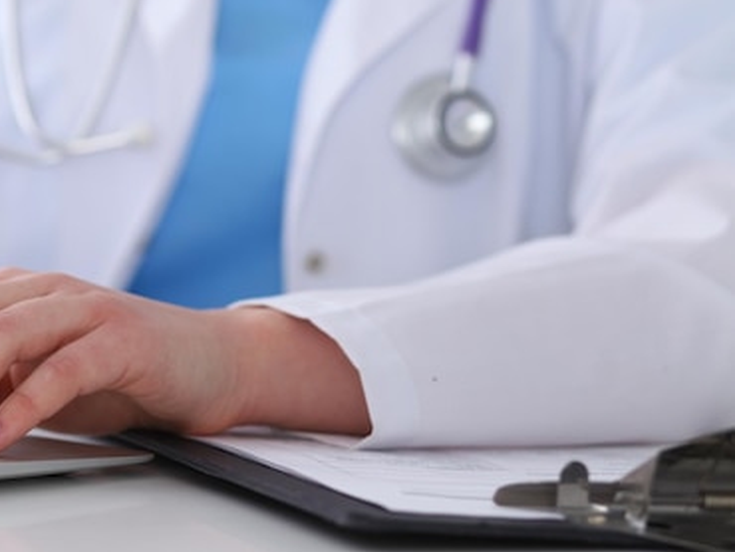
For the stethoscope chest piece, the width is 2.0 in.
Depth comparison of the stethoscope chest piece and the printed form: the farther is the stethoscope chest piece.
